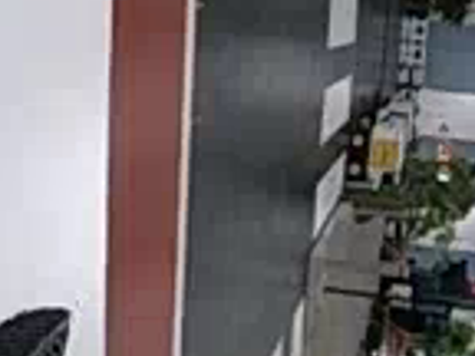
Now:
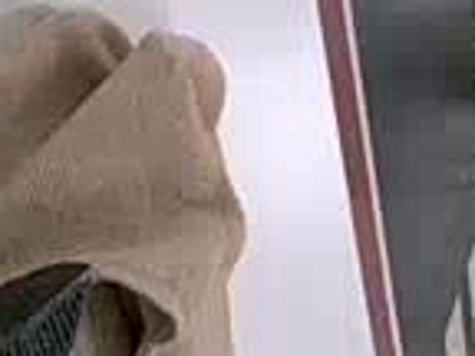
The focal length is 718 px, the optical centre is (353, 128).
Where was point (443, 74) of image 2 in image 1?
[276, 169]
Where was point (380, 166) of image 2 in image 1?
[192, 251]
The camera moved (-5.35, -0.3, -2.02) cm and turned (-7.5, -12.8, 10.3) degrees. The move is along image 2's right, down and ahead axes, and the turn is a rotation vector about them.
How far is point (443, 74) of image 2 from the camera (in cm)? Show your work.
Same point in image 1: (276, 169)
Lens distortion: small
With the camera's turn undone = (276, 169) rotated by (7.5, 12.8, -10.3) degrees = (437, 74)
Parallax in x = 437 - 443 = -6 px, too small to triangulate
Depth ≈ 507.0 cm
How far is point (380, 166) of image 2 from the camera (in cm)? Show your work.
Same point in image 1: (192, 251)
Lens distortion: small
With the camera's turn undone = (192, 251) rotated by (7.5, 12.8, -10.3) degrees = (371, 166)
Parallax in x = 371 - 380 = -9 px, too small to triangulate
Depth ≈ 363.2 cm
